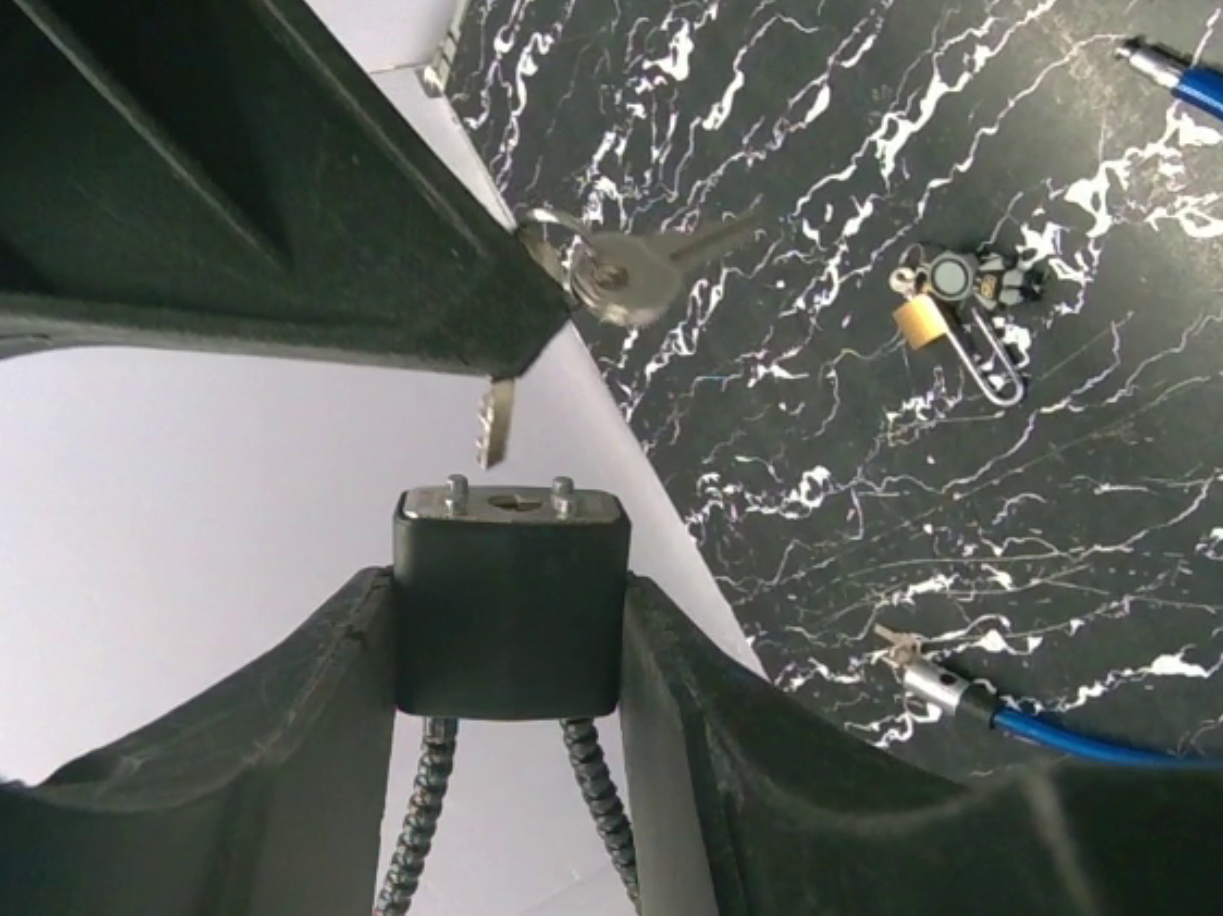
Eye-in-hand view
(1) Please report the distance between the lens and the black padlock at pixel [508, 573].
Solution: Its depth is about 13.1 cm.
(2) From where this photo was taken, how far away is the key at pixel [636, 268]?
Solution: The depth is 12.0 cm.
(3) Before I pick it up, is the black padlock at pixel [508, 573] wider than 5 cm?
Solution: no
